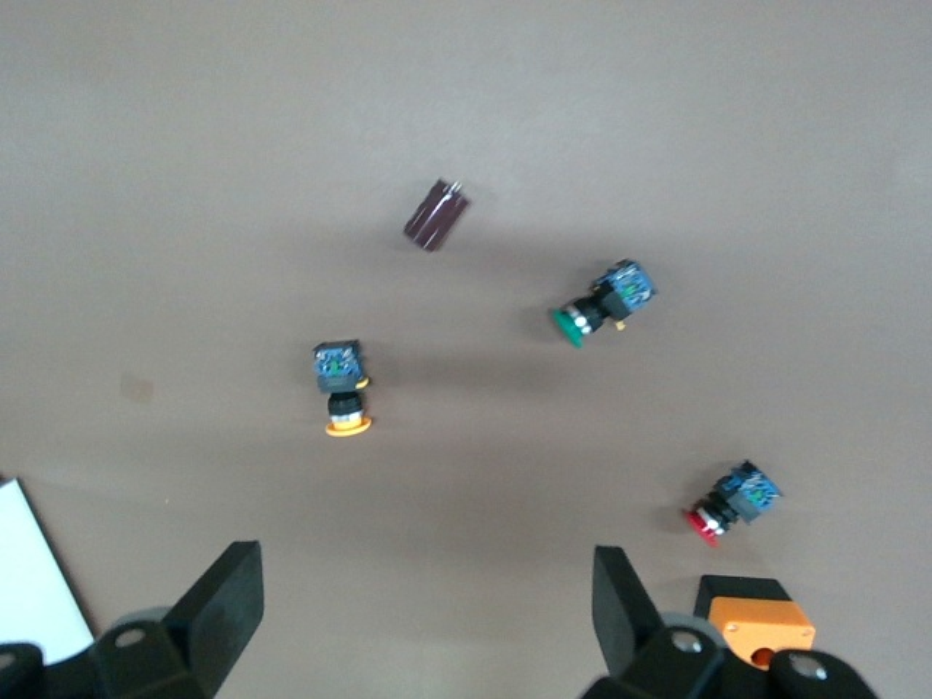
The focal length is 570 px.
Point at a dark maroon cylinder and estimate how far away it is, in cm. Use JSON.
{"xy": [439, 211], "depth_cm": 43.5}
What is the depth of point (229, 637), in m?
0.131
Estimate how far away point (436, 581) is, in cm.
56.1
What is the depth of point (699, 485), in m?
0.520
